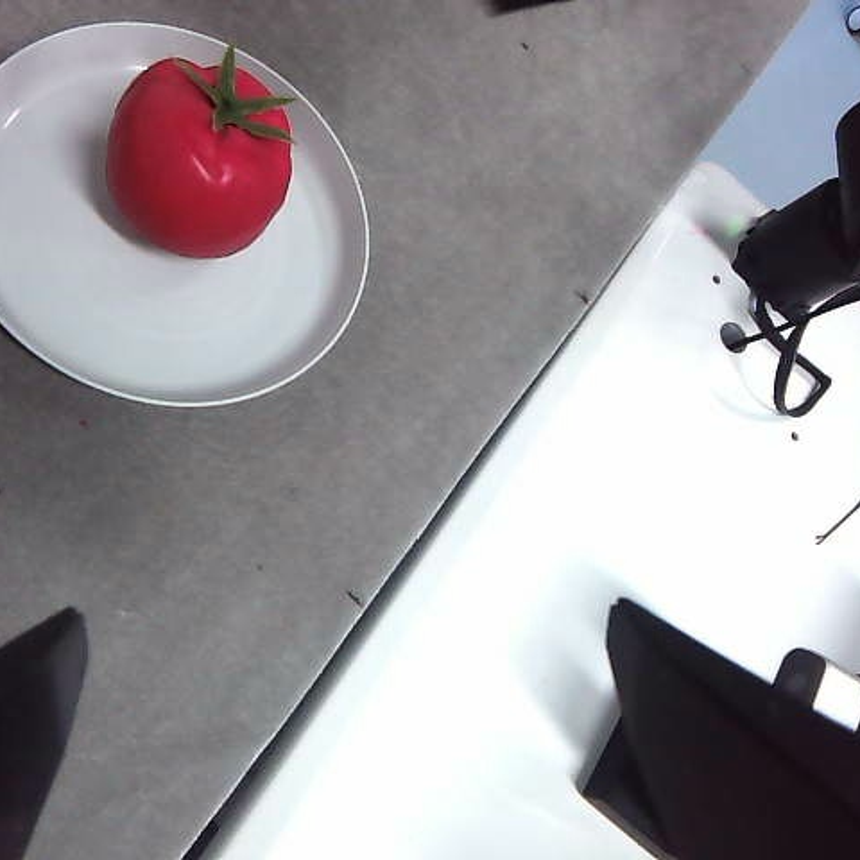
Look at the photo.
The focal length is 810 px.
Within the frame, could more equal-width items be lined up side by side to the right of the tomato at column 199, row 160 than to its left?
yes
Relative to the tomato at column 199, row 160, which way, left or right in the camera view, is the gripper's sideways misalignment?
right
